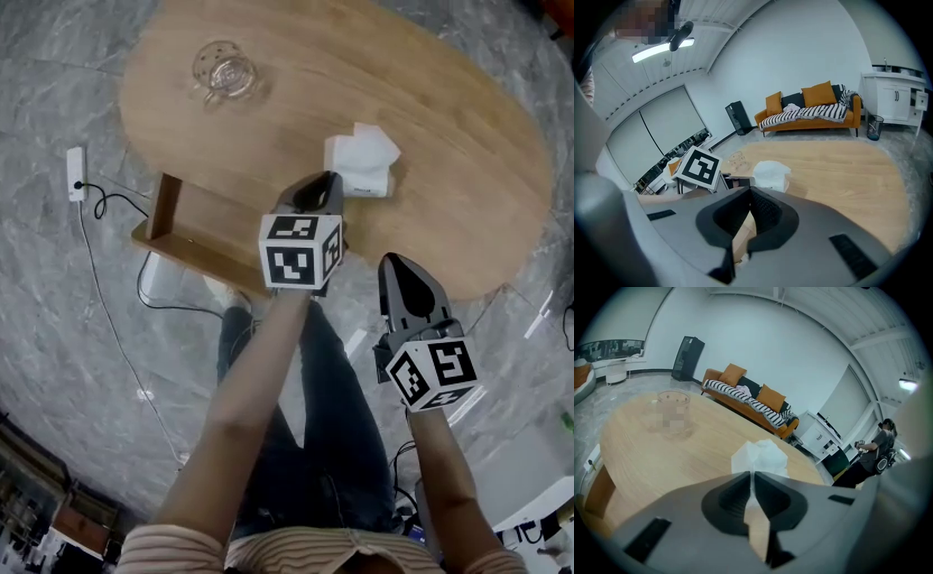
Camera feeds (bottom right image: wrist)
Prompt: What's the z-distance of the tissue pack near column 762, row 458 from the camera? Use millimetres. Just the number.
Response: 119

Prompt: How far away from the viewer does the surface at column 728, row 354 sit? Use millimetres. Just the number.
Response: 1393

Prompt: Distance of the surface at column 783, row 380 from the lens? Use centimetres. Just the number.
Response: 148.1

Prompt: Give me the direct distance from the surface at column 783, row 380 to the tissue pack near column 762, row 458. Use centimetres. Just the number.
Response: 182.9

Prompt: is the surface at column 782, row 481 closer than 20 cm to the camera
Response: Yes.

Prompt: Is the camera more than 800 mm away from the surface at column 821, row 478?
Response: No.

